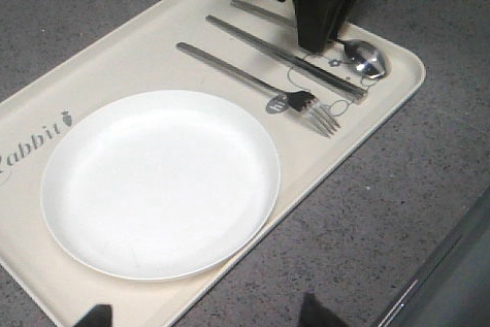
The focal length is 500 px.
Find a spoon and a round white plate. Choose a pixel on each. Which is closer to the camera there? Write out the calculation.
Spoon: pixel (366, 59), depth ~ 45.9 cm
Round white plate: pixel (162, 183), depth ~ 40.3 cm
Comparison: 40.3 < 45.9
Closer to the camera: round white plate
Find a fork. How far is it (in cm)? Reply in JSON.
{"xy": [304, 102], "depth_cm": 43.3}
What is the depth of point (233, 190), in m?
0.393
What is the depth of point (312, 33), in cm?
44.7
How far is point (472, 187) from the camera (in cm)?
38.5
